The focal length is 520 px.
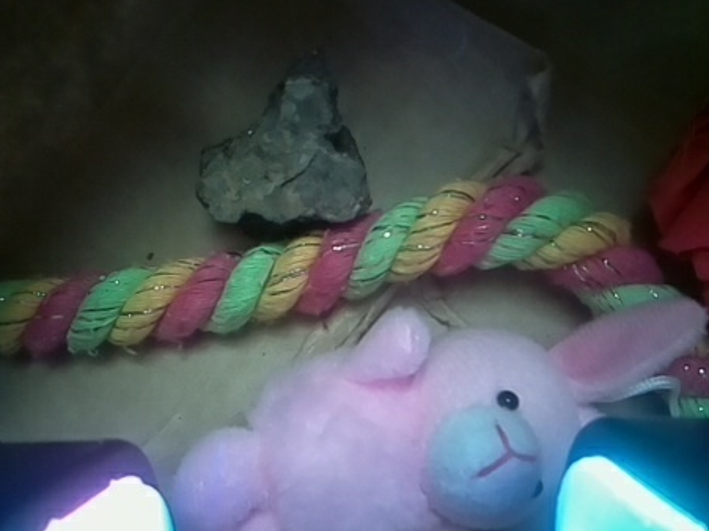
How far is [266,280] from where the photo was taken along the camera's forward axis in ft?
0.363

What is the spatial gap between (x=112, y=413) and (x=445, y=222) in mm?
89

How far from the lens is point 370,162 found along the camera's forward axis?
0.131 metres

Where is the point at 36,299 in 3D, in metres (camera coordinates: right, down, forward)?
(-0.072, 0.007, 0.112)

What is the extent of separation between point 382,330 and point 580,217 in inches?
1.91

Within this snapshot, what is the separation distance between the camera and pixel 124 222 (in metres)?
0.133

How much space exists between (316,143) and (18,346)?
3.30 inches

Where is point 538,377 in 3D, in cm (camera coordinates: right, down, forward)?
(3.4, 2.1, 9.6)

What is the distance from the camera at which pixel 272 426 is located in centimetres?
9.1

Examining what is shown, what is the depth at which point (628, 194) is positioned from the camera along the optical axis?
0.406 ft

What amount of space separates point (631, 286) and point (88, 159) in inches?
5.32

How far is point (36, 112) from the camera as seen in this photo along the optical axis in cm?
13.2

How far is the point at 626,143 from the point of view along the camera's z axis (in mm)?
126

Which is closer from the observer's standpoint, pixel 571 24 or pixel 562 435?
pixel 562 435

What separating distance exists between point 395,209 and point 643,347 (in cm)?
5.6

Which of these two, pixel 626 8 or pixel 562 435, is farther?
pixel 626 8

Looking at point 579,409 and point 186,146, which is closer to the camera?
point 579,409

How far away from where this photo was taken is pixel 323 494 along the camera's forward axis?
0.286 feet

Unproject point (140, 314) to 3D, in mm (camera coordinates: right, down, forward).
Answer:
(-47, 11, 111)

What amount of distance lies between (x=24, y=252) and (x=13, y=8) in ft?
0.194

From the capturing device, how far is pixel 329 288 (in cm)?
11.0
